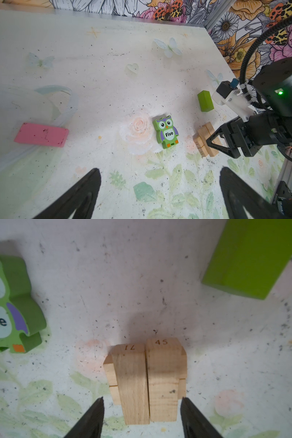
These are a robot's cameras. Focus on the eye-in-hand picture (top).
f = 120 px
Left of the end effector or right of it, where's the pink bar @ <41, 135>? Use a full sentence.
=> With the gripper as reference, the pink bar @ <41, 135> sits to the left.
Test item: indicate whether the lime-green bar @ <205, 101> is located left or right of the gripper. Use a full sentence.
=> To line up with the lime-green bar @ <205, 101>, the gripper must shift right.
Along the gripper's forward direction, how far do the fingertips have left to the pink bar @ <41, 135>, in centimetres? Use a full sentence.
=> In the gripper's forward direction, the gap from the tips to the pink bar @ <41, 135> measures 9.8 centimetres.
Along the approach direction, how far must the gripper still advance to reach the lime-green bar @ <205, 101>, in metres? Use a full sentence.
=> The approach depth from the fingertips to the lime-green bar @ <205, 101> is about 0.300 metres.
